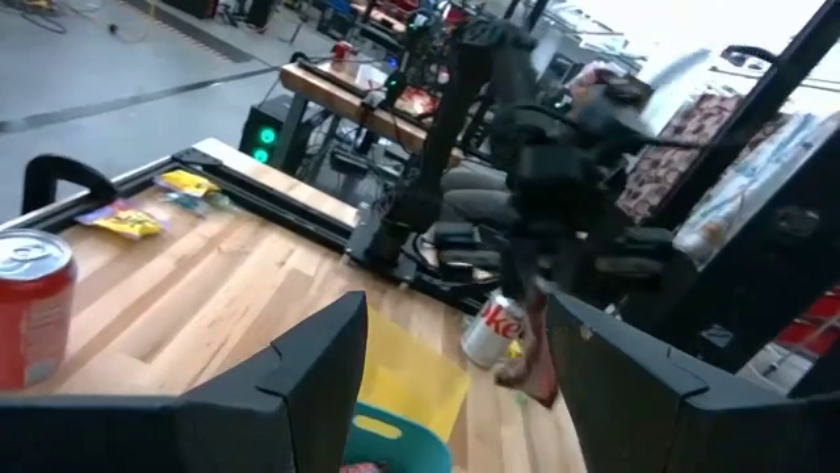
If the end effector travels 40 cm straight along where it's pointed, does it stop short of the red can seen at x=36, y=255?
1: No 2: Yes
1
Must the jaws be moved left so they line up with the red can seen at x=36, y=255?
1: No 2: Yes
2
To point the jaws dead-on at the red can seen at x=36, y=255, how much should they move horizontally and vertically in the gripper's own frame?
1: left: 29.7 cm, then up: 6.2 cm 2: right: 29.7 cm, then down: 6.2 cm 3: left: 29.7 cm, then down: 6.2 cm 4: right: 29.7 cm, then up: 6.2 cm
3
